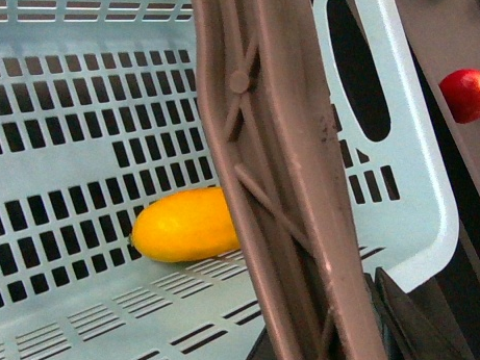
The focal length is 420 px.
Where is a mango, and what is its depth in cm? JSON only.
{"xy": [184, 224], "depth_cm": 29.2}
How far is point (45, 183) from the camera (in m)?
0.303
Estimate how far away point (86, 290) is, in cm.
30.5
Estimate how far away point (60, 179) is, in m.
0.308
